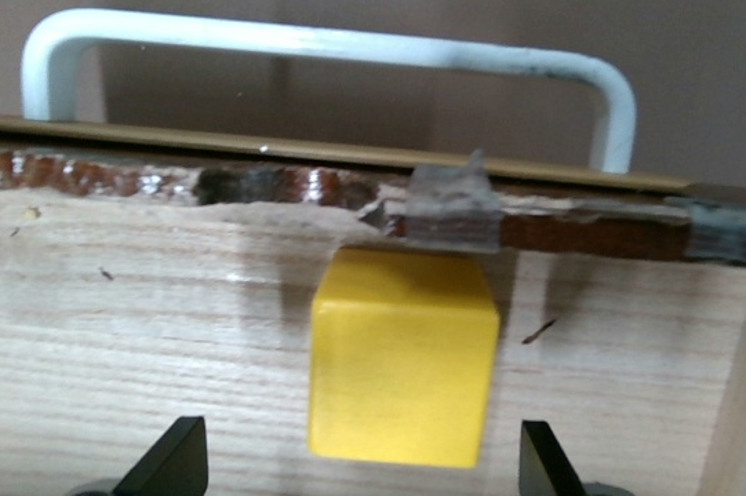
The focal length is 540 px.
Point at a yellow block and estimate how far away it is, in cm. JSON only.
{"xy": [404, 323], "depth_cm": 14.8}
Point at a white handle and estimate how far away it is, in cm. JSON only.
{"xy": [58, 40], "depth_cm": 14.1}
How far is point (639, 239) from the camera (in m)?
0.112
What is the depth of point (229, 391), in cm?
20.1
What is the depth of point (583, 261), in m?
0.184
